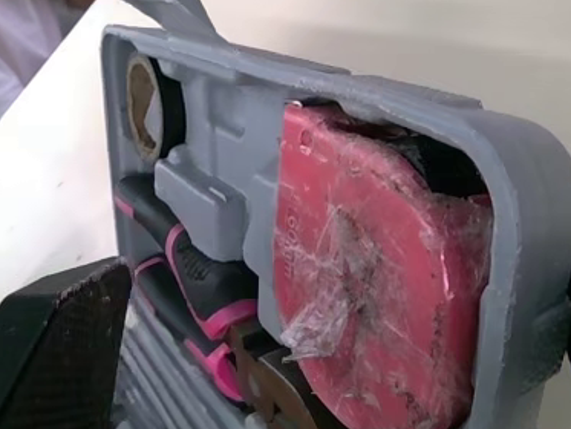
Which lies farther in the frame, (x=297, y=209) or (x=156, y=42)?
(x=156, y=42)

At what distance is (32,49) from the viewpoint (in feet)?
2.965

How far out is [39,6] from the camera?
3.025 feet

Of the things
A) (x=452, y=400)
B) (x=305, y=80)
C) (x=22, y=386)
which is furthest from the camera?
(x=305, y=80)

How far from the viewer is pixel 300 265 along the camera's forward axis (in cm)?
11.7

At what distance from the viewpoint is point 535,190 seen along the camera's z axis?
0.073 metres

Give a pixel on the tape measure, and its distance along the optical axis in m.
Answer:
(371, 273), 0.096 m

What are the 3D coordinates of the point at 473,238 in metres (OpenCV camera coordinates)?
(0.025, 0.003, 0.081)

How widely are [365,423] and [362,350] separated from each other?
0.53 inches

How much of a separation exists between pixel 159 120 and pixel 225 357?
0.077 m

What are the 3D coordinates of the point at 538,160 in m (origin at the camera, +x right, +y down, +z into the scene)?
(0.032, -0.007, 0.076)

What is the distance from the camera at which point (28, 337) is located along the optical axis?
0.214ft

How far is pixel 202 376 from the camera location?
203 millimetres

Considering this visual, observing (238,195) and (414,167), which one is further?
(238,195)

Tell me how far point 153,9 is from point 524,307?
0.145m

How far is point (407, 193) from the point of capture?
8.5 centimetres

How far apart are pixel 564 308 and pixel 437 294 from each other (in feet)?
0.064

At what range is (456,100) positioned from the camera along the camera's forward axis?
8.5cm
